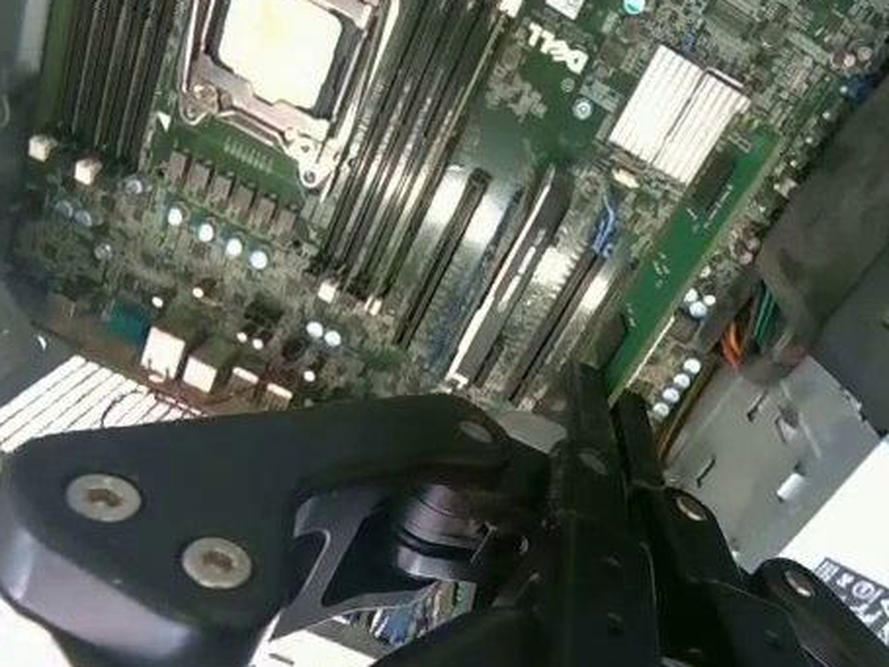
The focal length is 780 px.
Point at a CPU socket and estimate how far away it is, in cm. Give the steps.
Location: (278, 57)
Edge pixels: (191, 27), (357, 91)
Apparent size = √((357 − 191)² + (91 − 27)²) = 178 px
True size ≈ 7.1 cm
Distance = focal length × true size ÷ apparent size = 780 × 7.1 ÷ 178 = 31.1 cm
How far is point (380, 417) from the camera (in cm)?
10.8
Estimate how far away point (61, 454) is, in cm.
7.6
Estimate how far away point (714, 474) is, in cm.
33.6
